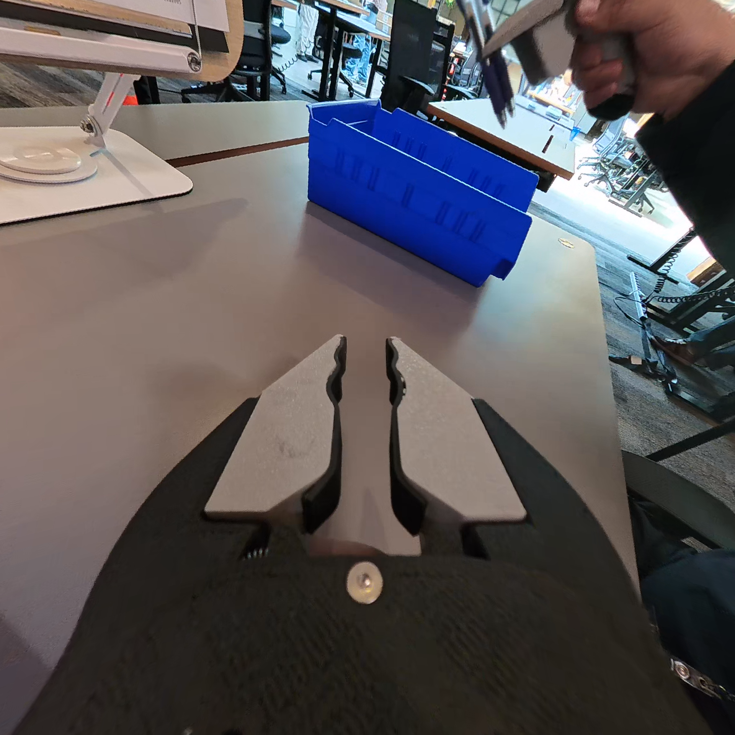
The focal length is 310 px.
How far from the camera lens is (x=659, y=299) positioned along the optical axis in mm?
2547

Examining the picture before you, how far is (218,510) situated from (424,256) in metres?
0.397

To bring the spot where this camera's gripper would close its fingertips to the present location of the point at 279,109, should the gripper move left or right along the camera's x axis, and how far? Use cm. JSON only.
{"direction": "left", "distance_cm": 18.4}

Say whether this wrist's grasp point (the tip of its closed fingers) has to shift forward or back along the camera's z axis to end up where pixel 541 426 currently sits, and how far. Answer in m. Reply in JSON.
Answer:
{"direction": "forward", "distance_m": 0.127}

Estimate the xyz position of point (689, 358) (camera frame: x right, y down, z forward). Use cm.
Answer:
(213.1, -5.7, 204.2)

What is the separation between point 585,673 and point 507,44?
0.415m

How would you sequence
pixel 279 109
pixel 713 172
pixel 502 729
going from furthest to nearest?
pixel 279 109, pixel 713 172, pixel 502 729

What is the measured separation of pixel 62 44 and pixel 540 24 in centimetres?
36.3

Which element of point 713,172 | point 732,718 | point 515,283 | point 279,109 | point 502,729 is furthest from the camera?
point 279,109

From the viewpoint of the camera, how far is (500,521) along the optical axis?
6.3cm

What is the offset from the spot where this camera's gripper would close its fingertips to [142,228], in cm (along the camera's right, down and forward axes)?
(-21.3, -11.7, 14.0)

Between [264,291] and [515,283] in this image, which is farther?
[515,283]

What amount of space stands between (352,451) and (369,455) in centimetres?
1.2

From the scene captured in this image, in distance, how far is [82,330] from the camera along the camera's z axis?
210mm

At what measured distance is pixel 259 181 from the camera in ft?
1.376

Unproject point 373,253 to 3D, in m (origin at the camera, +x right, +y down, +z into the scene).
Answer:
(0.008, -0.142, 0.386)

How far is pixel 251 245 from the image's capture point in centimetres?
32.6

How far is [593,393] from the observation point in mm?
333

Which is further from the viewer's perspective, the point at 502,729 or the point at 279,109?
the point at 279,109

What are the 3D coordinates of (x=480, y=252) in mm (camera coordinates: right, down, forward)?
(135, -137, 368)

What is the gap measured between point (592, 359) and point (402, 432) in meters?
0.393

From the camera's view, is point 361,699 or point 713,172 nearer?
point 361,699

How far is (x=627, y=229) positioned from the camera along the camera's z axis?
413.7 cm

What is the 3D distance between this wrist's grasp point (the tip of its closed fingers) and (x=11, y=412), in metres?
0.199

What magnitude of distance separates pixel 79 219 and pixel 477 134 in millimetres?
1689

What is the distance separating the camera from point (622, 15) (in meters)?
0.252

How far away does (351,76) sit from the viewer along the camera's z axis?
14.616ft
